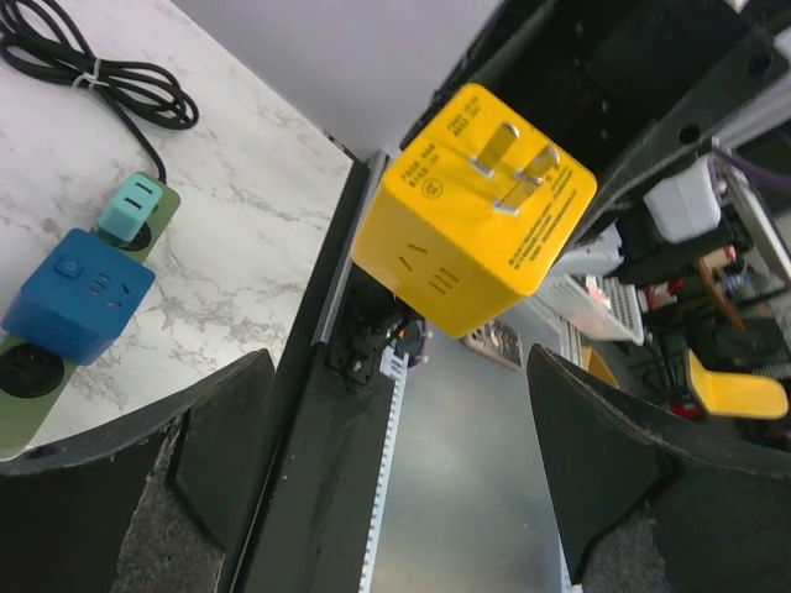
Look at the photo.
If I tell a helper to swap the green power strip with the yellow block at pixel (443, 237), in which direction would they carry the green power strip across the image, left or right?

right

After swapping the positions of the yellow block at pixel (443, 237) and the green power strip in an editor, which side of the yellow block at pixel (443, 237) is the green power strip on, left or right?

right

Would the yellow block at pixel (443, 237) need a longer hook than the teal USB block at pixel (139, 197) to pull it in to the camera?

no

If a grasp were aimed at the exact centre of this view, on which side of the gripper would the bright-blue plastic cube plug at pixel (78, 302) be, left or right?

left

If this photo were flipped upside down, would the green power strip appear above the yellow block at pixel (443, 237)?

yes

With depth measured from the camera, does `depth(the green power strip) < depth(the yellow block at pixel (443, 237))` hold?

no

